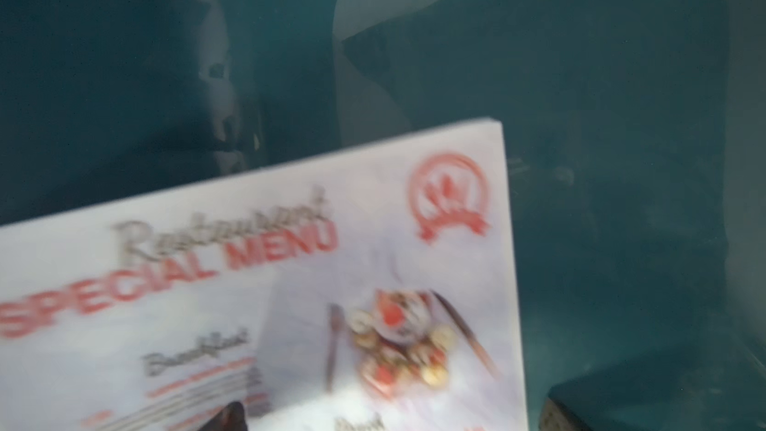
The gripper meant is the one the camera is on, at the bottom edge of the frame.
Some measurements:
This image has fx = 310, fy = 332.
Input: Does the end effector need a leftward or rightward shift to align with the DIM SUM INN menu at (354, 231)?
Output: left
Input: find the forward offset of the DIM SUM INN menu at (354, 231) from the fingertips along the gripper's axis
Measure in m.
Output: 0.020
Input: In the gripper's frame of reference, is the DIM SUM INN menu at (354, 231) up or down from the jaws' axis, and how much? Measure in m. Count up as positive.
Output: 0.051
